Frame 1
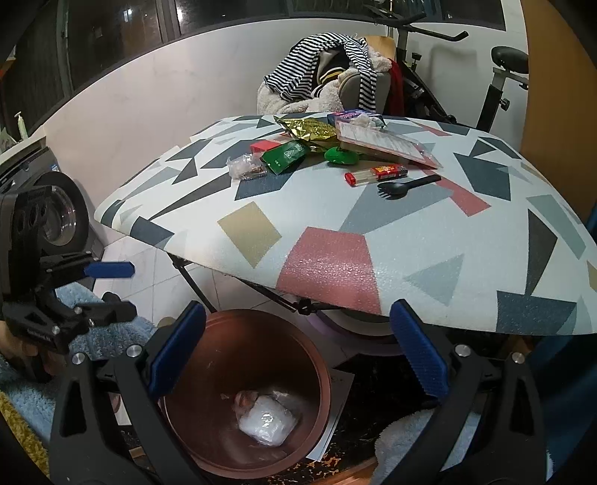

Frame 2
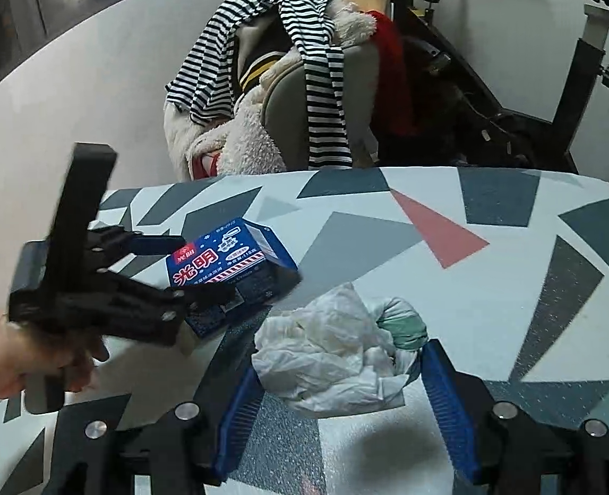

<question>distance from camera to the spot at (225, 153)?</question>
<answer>approximately 66.7 centimeters</answer>
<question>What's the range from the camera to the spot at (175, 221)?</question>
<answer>approximately 43.0 centimeters</answer>
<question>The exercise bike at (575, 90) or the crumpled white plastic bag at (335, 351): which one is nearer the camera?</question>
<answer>the crumpled white plastic bag</answer>
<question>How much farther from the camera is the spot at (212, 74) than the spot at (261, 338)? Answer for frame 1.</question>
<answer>approximately 55.0 centimeters</answer>
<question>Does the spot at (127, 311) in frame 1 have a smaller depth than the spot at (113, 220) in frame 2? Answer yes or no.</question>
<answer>yes</answer>
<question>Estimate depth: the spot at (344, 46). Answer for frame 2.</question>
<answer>approximately 57.0 centimeters</answer>
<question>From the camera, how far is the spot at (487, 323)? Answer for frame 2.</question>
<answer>approximately 19.6 centimeters</answer>
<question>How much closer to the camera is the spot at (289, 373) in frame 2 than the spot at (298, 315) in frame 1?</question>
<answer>57.4 centimeters</answer>
